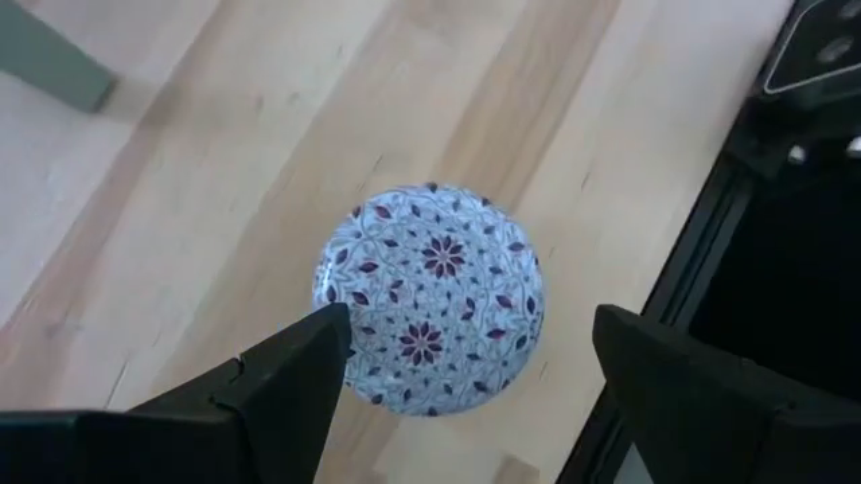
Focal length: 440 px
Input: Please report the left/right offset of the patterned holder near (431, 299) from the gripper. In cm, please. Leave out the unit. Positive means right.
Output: -1.1
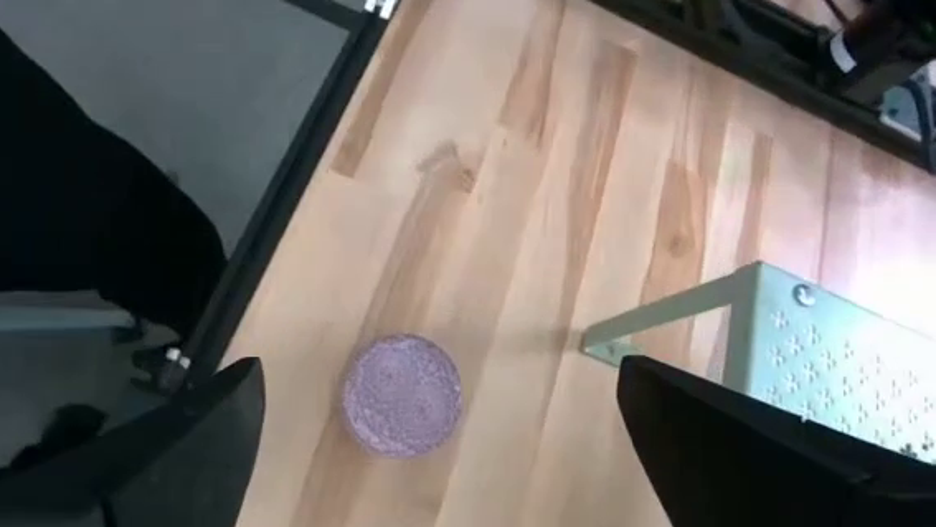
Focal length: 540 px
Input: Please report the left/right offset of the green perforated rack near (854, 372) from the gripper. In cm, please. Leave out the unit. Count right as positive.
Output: +17.2
